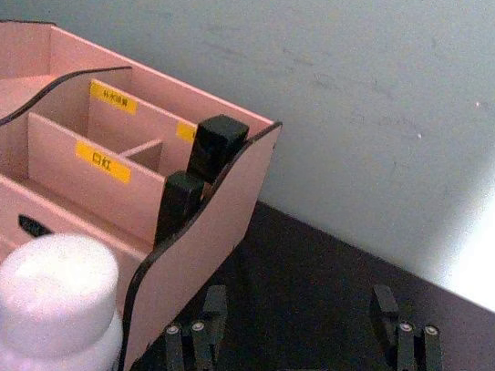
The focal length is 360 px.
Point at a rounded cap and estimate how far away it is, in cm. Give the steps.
Position in the image: (56, 283)
Endpoints: (56, 234), (56, 355)
Span in pixels = 355 - 234 = 121 px
Actual span ≈ 3.9 cm
Distance from the camera = focal length × actual span / span in pixels = 360 × 3.9 / 121 = 11.6 cm
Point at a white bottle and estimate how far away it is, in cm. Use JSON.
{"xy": [58, 328], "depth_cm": 10.9}
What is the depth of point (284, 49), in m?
0.404
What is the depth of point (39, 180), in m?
0.293
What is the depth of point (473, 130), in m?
0.380
